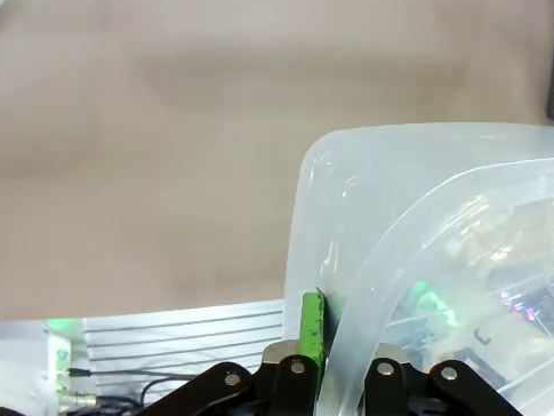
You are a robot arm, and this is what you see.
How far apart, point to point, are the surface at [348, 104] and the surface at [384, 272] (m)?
0.309 m
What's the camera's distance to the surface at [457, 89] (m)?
0.431 m
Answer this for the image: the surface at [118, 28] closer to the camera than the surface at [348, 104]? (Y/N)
Y
